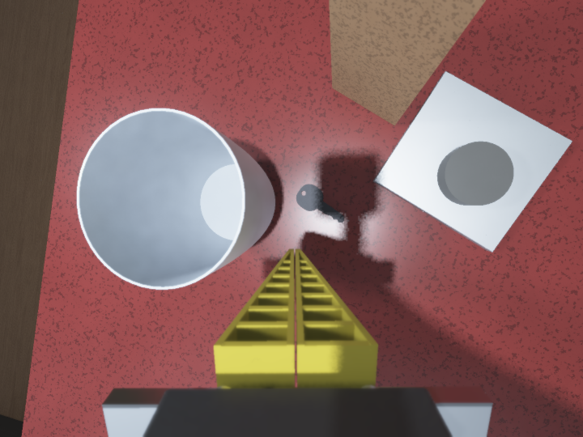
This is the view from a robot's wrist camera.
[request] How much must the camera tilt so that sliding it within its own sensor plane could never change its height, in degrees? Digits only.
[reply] 9
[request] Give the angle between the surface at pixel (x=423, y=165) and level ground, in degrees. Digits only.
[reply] 0
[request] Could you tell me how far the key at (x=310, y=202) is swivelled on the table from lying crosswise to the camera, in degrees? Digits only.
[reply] 35
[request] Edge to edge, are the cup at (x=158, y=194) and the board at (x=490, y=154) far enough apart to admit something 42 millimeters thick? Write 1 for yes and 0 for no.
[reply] 1
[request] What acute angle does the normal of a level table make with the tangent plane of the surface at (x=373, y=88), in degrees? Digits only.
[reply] 0
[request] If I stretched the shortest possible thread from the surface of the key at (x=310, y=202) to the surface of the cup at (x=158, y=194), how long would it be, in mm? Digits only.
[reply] 18
